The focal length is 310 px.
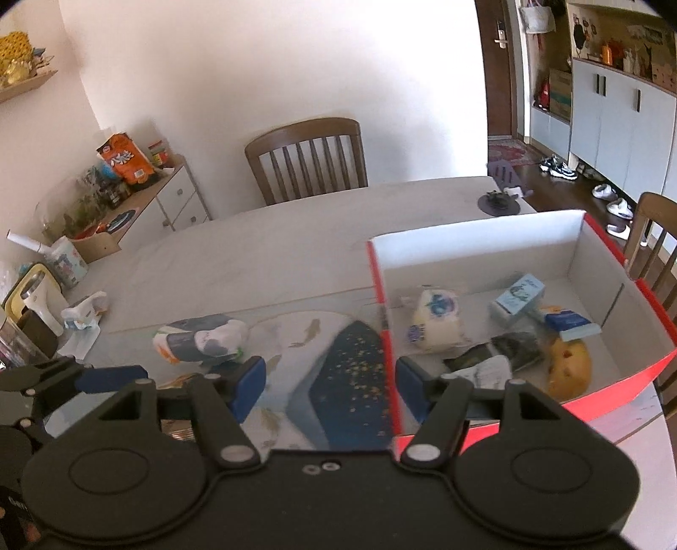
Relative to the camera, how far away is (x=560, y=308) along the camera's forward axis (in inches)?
11.54

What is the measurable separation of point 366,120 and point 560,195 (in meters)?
1.615

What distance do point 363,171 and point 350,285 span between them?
0.863m

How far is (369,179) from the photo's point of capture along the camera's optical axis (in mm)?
1281

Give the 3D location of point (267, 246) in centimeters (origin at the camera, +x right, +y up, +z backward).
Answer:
(-11.4, 7.5, -55.3)

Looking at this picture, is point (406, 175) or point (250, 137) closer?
point (250, 137)

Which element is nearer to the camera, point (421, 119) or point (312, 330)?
point (312, 330)

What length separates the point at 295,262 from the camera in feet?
1.648

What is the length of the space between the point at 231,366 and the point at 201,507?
0.355 metres

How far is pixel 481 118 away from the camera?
3.498 feet

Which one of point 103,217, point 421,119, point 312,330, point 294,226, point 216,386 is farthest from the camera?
point 421,119

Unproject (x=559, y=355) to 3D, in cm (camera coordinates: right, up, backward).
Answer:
(22.2, -6.5, -24.3)

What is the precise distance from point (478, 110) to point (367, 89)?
18.49 inches

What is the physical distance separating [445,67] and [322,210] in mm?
894

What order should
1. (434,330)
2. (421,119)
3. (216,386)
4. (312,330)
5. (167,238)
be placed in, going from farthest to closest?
1. (421,119)
2. (167,238)
3. (312,330)
4. (434,330)
5. (216,386)

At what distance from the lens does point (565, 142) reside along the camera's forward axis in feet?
5.984

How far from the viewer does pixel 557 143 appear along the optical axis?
76.92 inches

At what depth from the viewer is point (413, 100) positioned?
3.415ft

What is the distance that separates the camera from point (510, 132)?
249.6cm

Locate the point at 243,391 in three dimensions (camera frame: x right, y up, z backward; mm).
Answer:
(-30, -36, -102)

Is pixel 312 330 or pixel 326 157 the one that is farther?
pixel 326 157

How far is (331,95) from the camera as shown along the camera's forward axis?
103.3 cm

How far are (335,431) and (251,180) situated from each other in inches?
47.24
